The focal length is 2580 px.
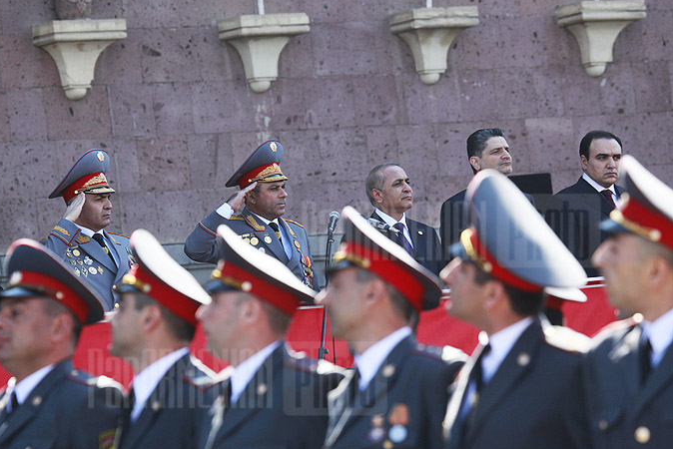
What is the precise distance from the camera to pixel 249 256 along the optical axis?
885 centimetres

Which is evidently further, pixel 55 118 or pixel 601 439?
pixel 55 118

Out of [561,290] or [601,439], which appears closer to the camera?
[601,439]

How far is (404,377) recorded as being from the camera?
8055mm

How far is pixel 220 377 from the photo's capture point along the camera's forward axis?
898 centimetres

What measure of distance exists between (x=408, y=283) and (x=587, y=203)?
8083mm

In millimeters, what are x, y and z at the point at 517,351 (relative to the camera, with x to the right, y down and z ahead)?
(529, 372, 7528)

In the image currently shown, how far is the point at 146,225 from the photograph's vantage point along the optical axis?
21.0 meters

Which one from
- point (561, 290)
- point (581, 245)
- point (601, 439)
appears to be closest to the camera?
point (601, 439)

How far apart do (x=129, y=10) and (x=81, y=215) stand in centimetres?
454

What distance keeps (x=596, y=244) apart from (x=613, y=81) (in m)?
8.08

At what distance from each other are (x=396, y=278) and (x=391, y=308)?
0.35 ft

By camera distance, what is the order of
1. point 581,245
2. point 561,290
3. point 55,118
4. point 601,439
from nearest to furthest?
1. point 601,439
2. point 561,290
3. point 581,245
4. point 55,118

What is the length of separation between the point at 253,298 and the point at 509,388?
60.5 inches

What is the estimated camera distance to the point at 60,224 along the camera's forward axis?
54.1ft

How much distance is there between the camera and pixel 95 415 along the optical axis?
8.91m

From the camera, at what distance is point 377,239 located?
27.7 feet

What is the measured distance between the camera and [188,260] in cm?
2058

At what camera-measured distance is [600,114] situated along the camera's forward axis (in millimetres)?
23374

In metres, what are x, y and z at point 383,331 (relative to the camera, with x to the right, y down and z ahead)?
(0.15, 0.35, 8.30)

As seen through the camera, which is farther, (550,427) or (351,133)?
(351,133)

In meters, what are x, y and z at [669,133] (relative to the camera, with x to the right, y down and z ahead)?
(3.06, -0.84, 23.73)

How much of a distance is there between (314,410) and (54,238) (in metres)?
7.96
